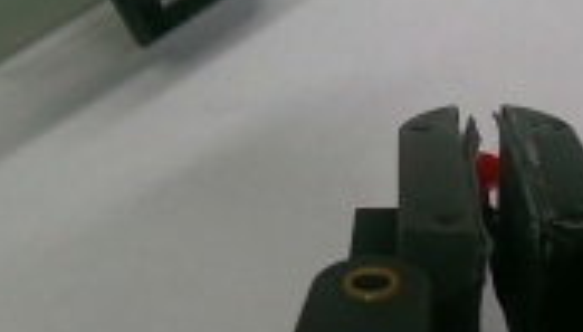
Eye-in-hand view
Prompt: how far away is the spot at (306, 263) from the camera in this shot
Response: approximately 12.6 centimetres

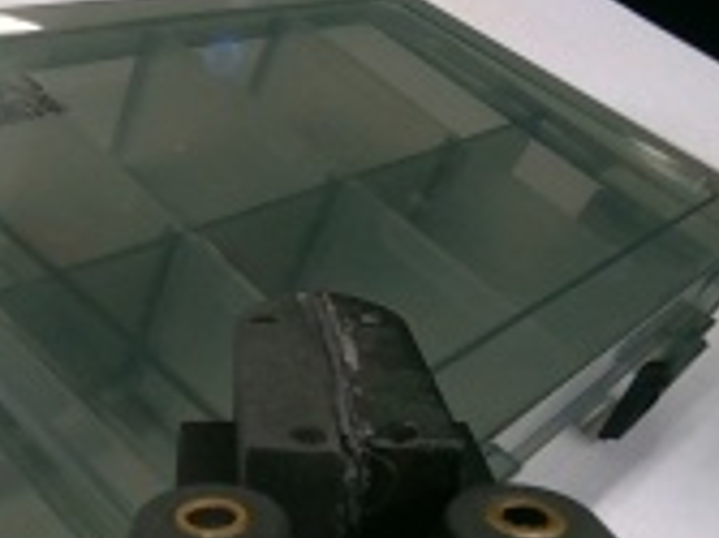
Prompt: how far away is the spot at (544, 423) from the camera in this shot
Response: approximately 17.4 centimetres

